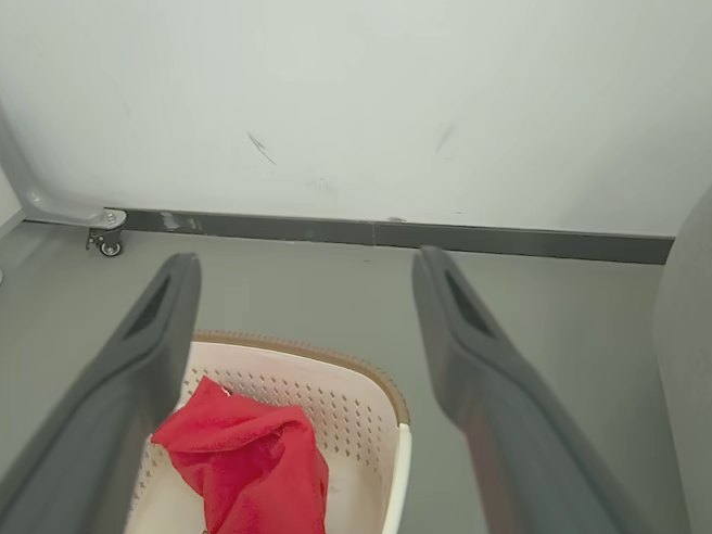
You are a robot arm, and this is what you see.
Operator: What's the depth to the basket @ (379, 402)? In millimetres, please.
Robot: Roughly 469mm
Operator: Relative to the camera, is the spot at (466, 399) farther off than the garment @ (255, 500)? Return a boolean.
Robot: False
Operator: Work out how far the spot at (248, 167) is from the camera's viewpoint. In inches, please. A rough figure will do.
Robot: Roughly 31in
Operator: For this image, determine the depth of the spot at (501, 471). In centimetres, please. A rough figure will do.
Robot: Roughly 7cm
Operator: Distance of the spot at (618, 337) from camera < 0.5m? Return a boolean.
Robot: False
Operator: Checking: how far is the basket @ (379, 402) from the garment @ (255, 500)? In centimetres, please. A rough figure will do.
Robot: Roughly 13cm
